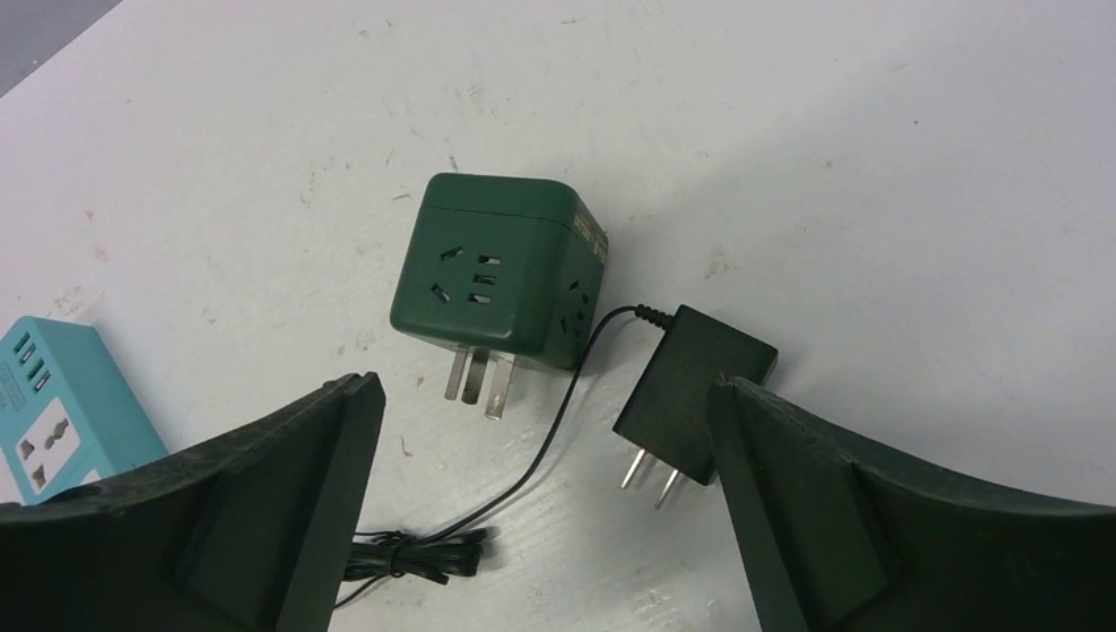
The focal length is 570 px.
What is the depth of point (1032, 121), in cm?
19.2
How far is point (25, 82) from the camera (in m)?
0.416
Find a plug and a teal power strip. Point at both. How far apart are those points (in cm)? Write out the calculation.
Plug: at (502, 275), depth: about 17.9 cm
Teal power strip: at (79, 435), depth: about 26.3 cm
Difference in the image plane: about 21.6 cm
Depth difference = 26.3 - 17.9 = 8.4 cm
Total distance = sqrt(difference in the image plane^2 + depth difference^2) = sqrt(21.6^2 + 8.4^2) = 23.2 cm
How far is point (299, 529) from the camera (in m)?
0.102
